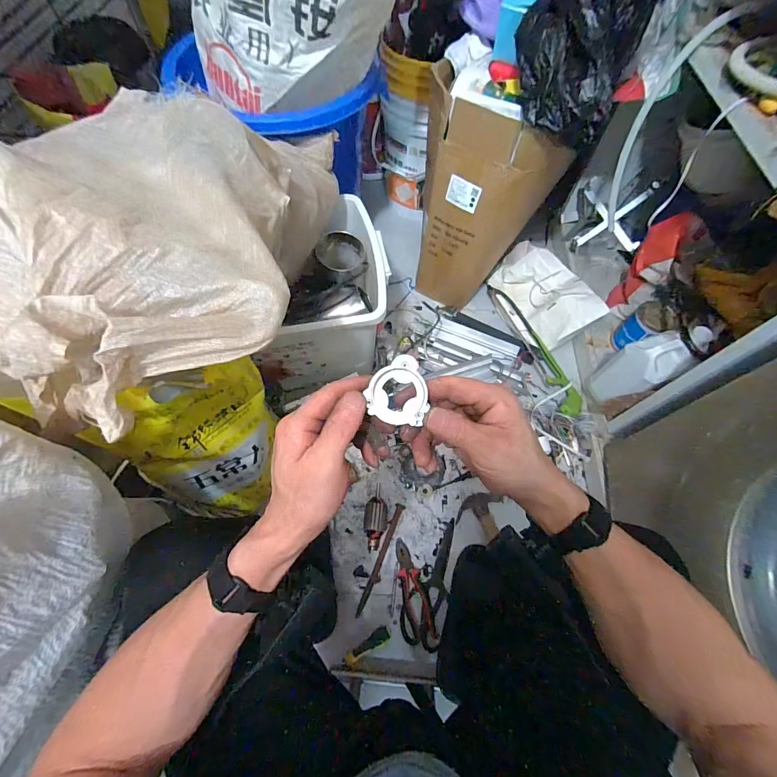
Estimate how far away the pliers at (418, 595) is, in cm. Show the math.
Opposite edges: (401, 539), (417, 645)
Real span across the view ≈ 23.2 cm
Span in pixels = sqrt((417 - 401)^2 + (645 - 539)^2) = 107 px
Focal length ≈ 360 px
Distance = focal length * real span / span in pixels = 360 * 23.2 / 107 = 78.1 cm
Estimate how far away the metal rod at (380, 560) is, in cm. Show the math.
Opposite edges: (401, 505), (359, 617)
Real span across the view ≈ 27.2 cm
Span in pixels = sqrt((401 - 359)^2 + (617 - 505)^2) = 120 px
Distance = focal length * real span / span in pixels = 360 * 27.2 / 120 = 81.6 cm
